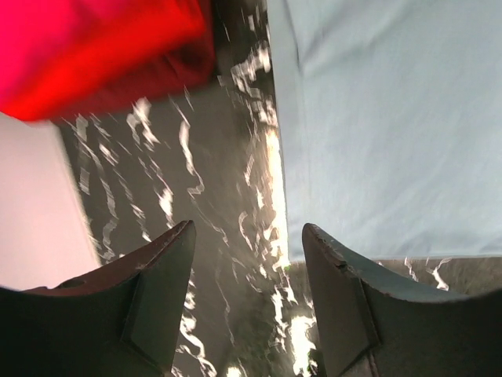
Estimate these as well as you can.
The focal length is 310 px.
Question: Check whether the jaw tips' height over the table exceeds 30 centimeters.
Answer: No.

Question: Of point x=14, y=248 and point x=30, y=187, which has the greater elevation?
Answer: Point x=14, y=248.

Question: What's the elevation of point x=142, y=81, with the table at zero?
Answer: 3.5 centimeters.

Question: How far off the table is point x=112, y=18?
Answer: 7.6 centimeters.

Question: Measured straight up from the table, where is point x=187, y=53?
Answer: 2.9 centimeters.

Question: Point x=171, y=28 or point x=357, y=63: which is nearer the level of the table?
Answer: Point x=357, y=63.

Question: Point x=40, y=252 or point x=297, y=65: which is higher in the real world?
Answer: Point x=40, y=252.

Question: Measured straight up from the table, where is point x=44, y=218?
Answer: 1.8 centimeters.

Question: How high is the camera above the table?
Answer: 27.4 centimeters.

